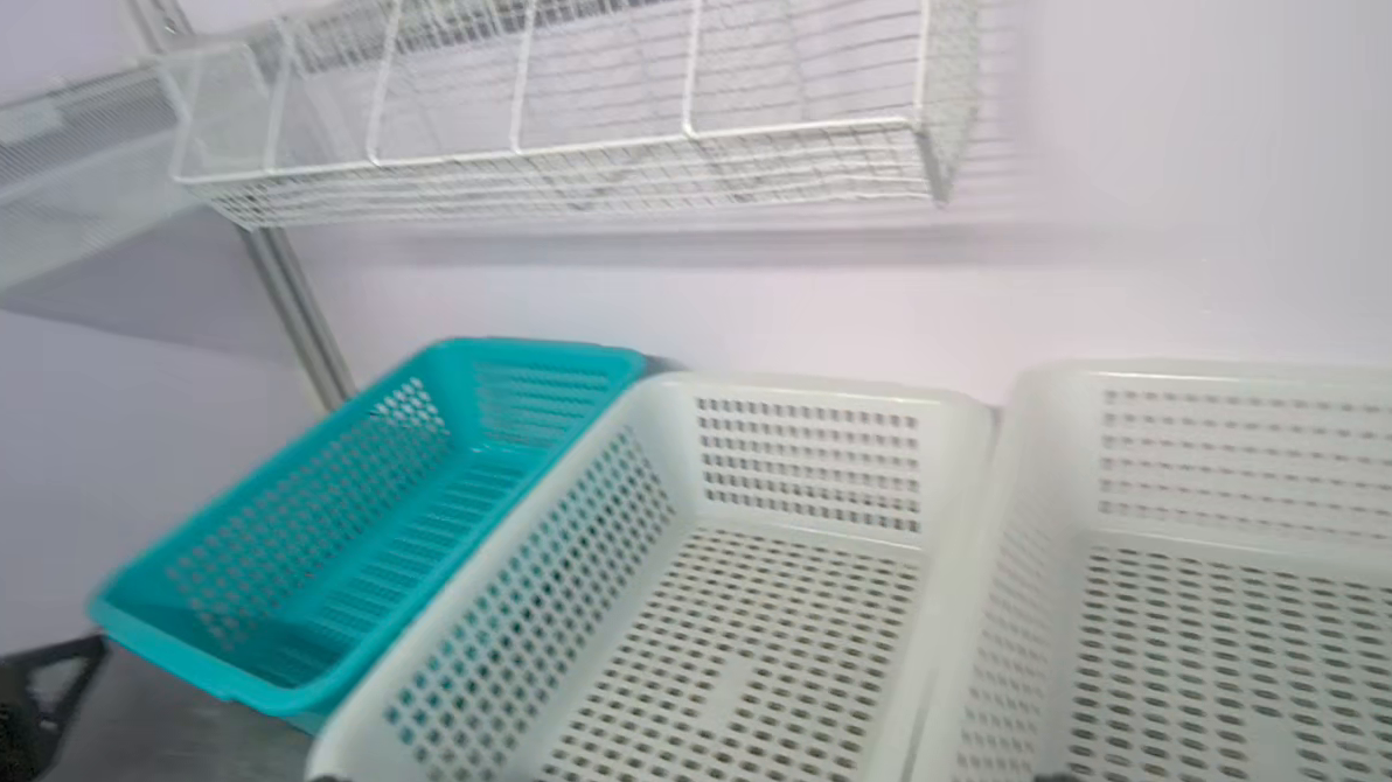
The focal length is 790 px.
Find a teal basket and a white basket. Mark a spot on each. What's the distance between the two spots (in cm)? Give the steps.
Teal basket: pixel (270, 600), depth ≈ 61.8 cm
White basket: pixel (620, 746), depth ≈ 45.3 cm
Offset in the image plane ≈ 29.3 cm
Depth offset = 61.8 - 45.3 = 16.5 cm
Total distance = √(offset in the image plane² + depth offset²) = √(29.3² + 16.5²) = 33.6 cm
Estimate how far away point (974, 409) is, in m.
0.478
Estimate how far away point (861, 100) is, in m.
0.483
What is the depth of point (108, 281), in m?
0.736
